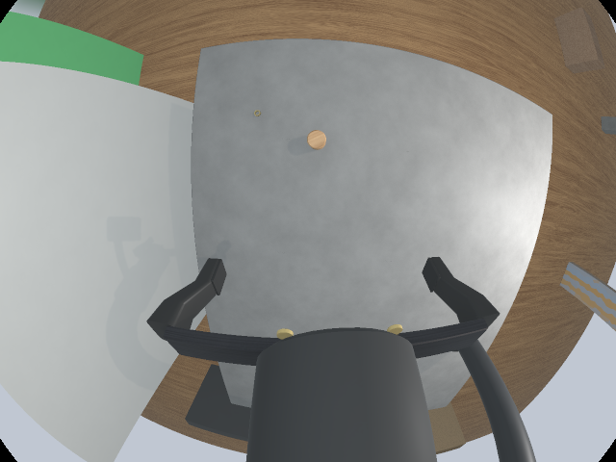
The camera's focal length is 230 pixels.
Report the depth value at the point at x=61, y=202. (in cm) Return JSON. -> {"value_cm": 27.6}
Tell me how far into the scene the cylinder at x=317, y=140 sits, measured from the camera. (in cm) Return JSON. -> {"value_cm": 29.9}
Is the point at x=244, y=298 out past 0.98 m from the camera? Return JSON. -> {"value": false}
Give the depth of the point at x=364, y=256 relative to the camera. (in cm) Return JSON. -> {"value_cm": 39.4}
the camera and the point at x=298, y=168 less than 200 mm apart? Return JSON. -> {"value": false}
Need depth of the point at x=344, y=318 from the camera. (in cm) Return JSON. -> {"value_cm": 43.8}
